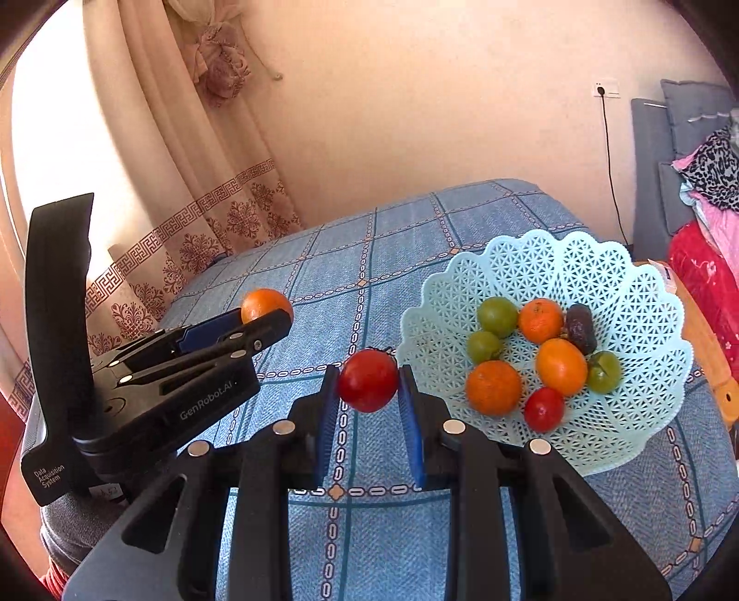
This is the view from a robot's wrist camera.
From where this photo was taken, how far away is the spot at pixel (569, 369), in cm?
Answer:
14
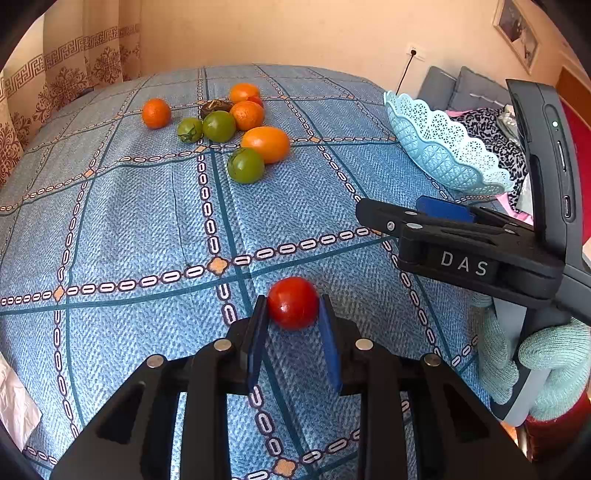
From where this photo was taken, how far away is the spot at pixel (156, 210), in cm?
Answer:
15
